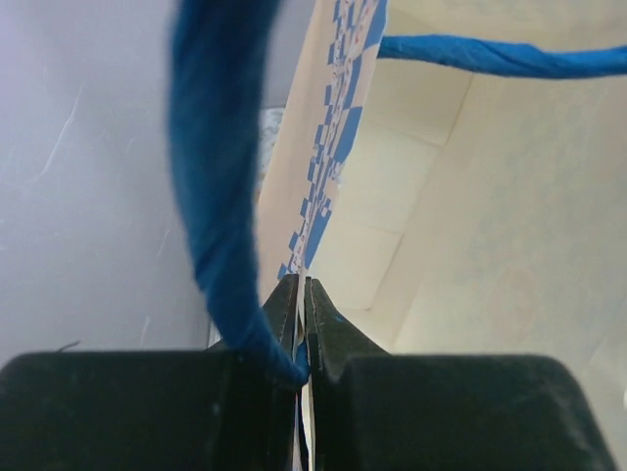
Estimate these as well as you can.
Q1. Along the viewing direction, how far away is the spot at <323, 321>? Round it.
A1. 4 inches

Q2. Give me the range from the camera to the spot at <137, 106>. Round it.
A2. 18 inches

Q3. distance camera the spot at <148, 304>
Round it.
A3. 18 inches

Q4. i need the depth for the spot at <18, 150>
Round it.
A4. 12 inches

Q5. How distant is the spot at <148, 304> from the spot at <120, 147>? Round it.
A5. 7 inches

